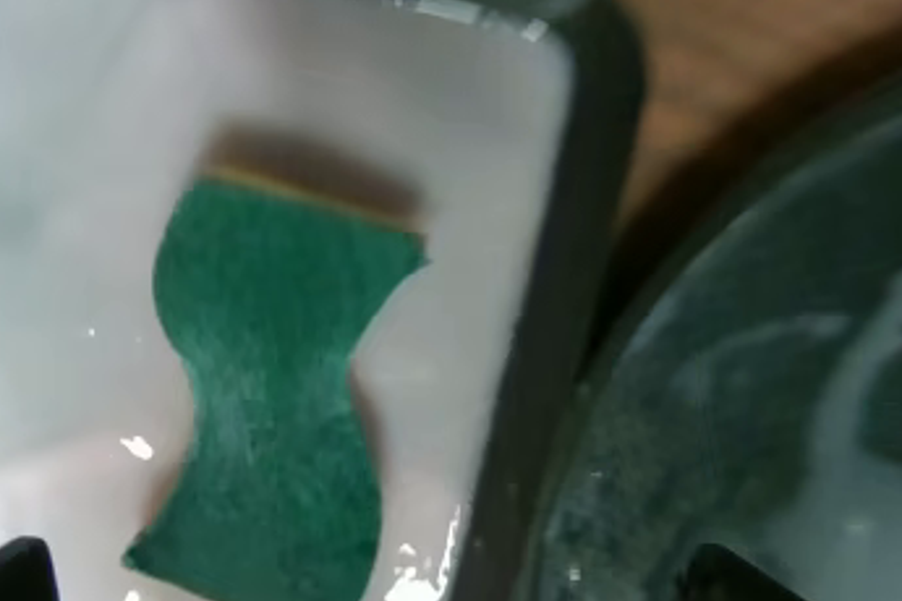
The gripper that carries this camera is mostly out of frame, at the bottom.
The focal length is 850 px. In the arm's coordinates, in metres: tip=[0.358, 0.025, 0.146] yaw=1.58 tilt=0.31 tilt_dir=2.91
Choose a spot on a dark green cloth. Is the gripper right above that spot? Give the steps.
Dark green cloth: pixel (275, 275)
Spot straight below the gripper: (327, 339)
Error right in the image ~ -0.013 m
Error up in the image ~ 0.017 m
Image right, in the arm's axes = (cos(yaw), sin(yaw)) = (cos(1.58), sin(1.58)) = (-0.009, 1.000)
Image up, in the arm's axes = (-sin(yaw), cos(yaw)) = (-1.000, -0.009)
Move = error right * image right + error up * image up = -0.013 * (-0.009, 1.000) + 0.017 * (-1.000, -0.009) = (-0.017, -0.013) m
New position = tip + move = (0.358, 0.025) + (-0.017, -0.013) = (0.341, 0.012) m
Length of the move = sqrt((-0.017)**2 + (-0.013)**2) = 0.021 m
Lined up (within 0.02 m)? 0.021 >= 0.02, so no
